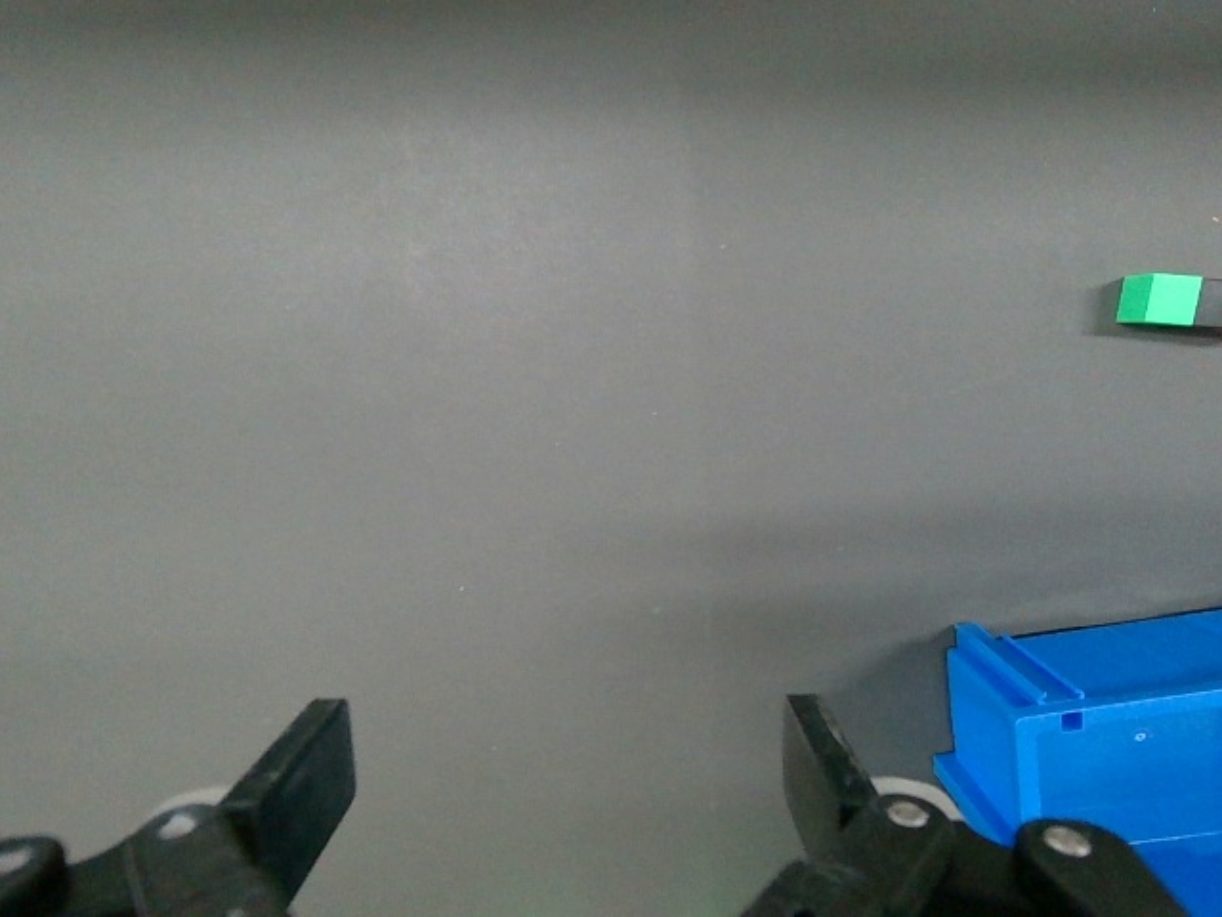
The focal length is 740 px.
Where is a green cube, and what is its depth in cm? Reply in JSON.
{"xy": [1152, 297], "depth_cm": 53.0}
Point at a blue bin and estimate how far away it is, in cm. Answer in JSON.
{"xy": [1127, 734], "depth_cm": 60.9}
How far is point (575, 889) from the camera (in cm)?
65.1
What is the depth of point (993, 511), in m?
0.590
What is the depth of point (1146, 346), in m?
0.567
